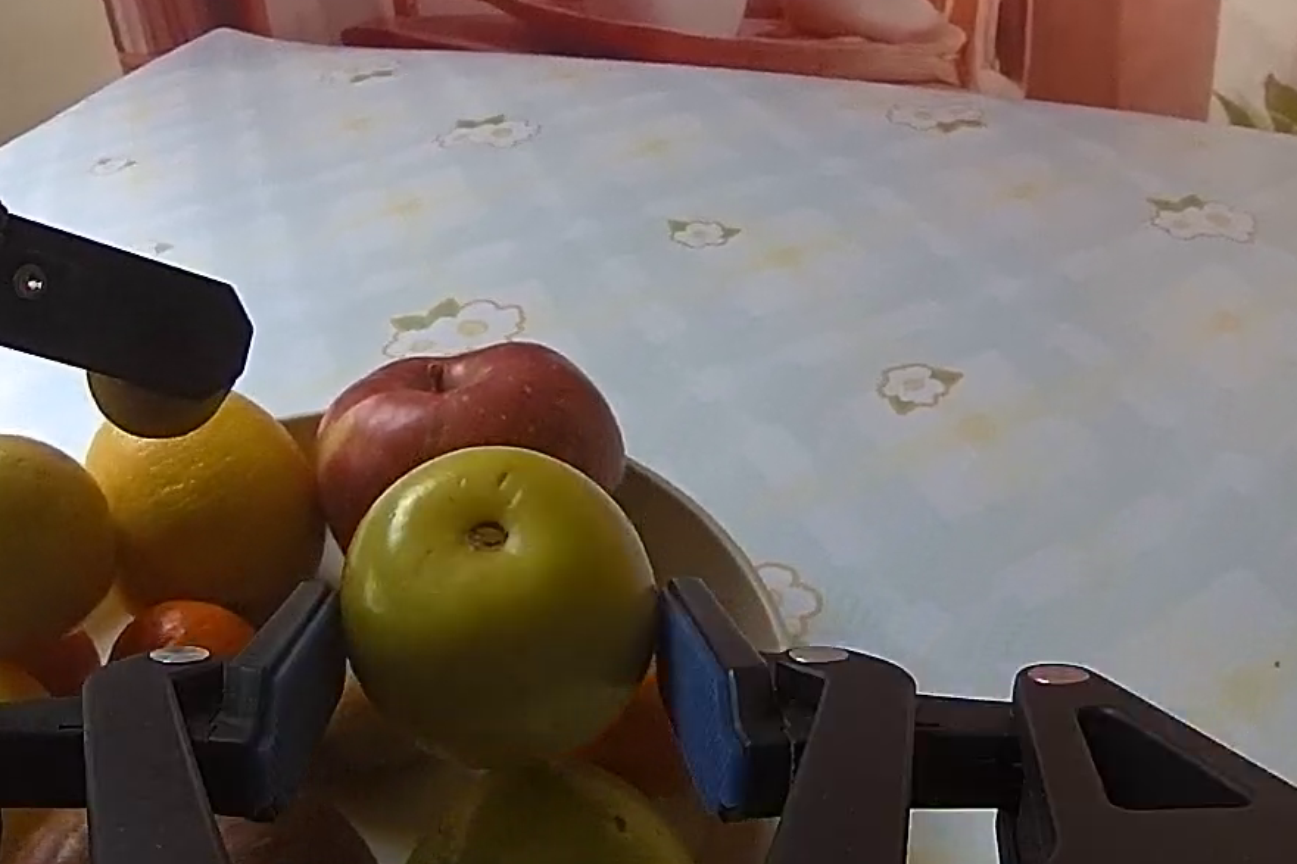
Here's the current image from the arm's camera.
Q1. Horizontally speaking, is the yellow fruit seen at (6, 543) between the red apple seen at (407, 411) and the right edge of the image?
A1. No

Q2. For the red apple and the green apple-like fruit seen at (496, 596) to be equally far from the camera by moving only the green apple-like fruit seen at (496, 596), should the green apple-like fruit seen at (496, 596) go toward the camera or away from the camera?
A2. Away from the camera

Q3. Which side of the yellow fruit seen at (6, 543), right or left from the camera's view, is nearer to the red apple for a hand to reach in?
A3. Right

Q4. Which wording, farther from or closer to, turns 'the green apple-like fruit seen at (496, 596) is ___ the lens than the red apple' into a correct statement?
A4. Closer to

